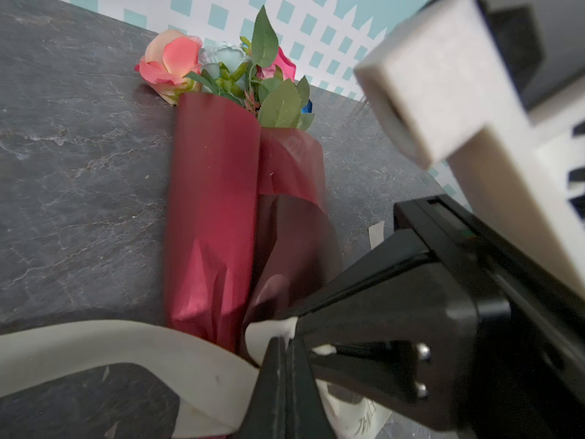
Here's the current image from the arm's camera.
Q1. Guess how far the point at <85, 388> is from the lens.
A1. 4.7 in.

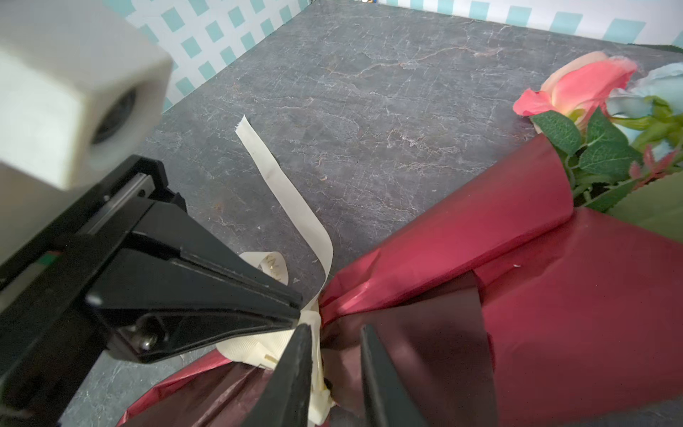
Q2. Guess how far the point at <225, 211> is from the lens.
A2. 10.5 in.

